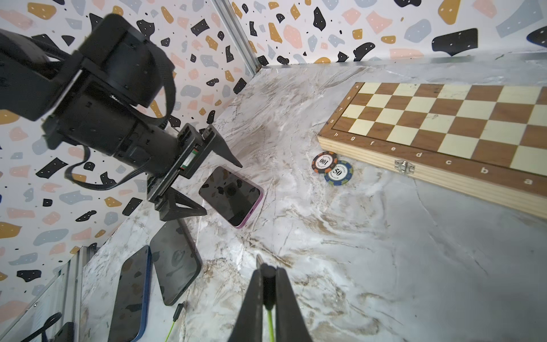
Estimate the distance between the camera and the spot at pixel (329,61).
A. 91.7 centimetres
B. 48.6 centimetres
B.
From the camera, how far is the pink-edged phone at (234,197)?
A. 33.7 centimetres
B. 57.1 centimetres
A.
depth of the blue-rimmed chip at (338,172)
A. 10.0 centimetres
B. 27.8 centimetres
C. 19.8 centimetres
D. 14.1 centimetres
B.
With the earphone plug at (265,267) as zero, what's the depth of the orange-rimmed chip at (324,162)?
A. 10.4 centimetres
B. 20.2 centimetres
B.
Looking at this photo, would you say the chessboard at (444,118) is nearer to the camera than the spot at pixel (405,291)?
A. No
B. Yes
A.
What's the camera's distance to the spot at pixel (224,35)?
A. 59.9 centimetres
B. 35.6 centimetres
A.
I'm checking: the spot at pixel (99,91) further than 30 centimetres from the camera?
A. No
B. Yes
A.
